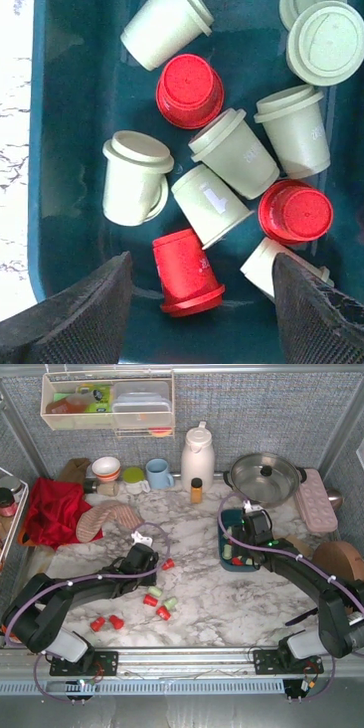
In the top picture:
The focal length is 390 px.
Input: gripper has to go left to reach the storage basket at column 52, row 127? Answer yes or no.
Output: Yes
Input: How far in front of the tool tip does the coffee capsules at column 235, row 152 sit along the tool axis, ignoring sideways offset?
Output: ~7.2cm
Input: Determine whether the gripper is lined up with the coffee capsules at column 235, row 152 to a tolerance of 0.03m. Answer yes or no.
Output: Yes
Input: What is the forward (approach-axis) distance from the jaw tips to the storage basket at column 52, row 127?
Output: ~6.0cm
